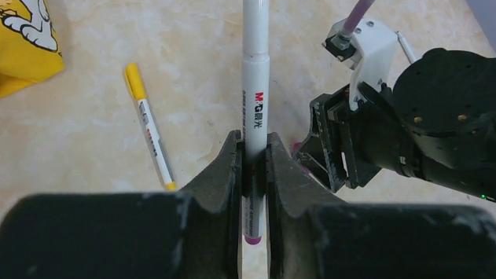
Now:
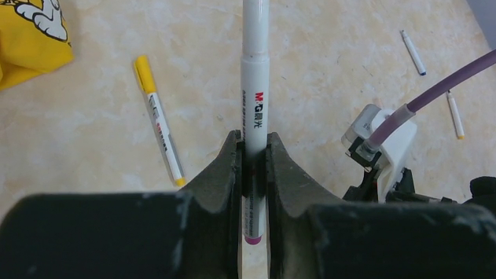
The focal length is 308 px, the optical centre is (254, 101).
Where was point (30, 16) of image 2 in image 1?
[17, 28]
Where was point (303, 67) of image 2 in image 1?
[295, 71]
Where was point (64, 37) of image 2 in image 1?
[54, 47]
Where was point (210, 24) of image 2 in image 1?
[200, 31]
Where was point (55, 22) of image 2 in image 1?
[44, 33]
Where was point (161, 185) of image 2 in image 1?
[153, 189]
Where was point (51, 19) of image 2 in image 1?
[40, 30]
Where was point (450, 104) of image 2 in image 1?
hidden
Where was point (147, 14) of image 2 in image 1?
[137, 23]
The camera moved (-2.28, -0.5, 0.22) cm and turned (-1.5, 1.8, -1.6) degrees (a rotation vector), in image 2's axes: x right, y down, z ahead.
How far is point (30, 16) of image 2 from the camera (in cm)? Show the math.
In image 1: (17, 28)
Lens distortion: small
Corrected for the turn = (17, 28) rotated by (1.5, -1.8, 1.6) degrees = (2, 11)
Shift in x = 2 - 30 = -28 px
Pixels from centre = 2 - 254 = -252 px
Depth = (focal length * move right - pixels from centre * move ahead) / shift = (308 * (-2.28) - (-252) * 0.22) / (-28) = (-702.24 - (-55.44)) / (-28) = -646.8 / (-28) = 23.1 cm
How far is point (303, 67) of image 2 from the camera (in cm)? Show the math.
In image 1: (295, 71)
Lens distortion: small
Corrected for the turn = (295, 71) rotated by (1.5, -1.8, 1.6) degrees = (286, 64)
Shift in x = 286 - 303 = -17 px
Pixels from centre = 286 - 254 = 32 px
Depth = (focal length * move right - pixels from centre * move ahead) / shift = (308 * (-2.28) - 32 * 0.22) / (-17) = (-702.24 - 7.04) / (-17) = -709.28 / (-17) = 41.7 cm
